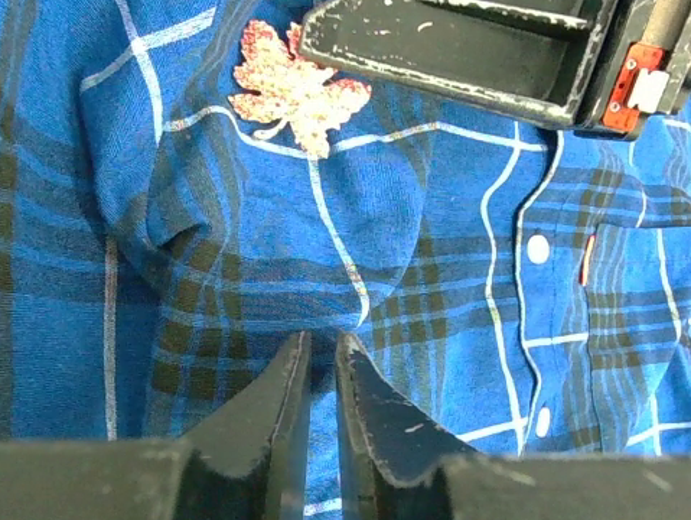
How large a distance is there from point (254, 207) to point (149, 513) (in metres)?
0.13

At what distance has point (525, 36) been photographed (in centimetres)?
15.6

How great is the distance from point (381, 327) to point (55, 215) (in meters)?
0.11

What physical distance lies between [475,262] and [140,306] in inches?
5.42

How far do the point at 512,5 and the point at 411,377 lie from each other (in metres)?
0.12

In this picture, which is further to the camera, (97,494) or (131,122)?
(131,122)

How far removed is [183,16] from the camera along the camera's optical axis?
0.442ft

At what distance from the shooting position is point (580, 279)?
0.927ft

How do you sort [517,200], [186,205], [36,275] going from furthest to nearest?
[517,200] → [186,205] → [36,275]

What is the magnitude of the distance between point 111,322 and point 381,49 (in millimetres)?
105

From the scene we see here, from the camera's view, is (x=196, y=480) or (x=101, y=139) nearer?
(x=196, y=480)

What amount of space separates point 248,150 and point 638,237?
242mm

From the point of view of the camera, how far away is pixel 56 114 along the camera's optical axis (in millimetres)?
127

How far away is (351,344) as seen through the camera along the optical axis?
132 millimetres

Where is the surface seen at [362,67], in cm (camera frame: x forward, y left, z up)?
(16.5, -0.5, 5.6)

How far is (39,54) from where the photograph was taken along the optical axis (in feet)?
0.39

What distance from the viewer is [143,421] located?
0.14 meters

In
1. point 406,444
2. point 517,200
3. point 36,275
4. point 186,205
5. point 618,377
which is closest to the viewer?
point 406,444

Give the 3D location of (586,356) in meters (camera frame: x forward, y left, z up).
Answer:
(0.281, -0.118, -0.047)

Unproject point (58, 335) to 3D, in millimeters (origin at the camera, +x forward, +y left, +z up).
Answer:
(118, 62, -16)

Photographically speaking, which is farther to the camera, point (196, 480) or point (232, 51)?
point (232, 51)

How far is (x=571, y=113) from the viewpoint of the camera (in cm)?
14.7

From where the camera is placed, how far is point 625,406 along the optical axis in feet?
0.94
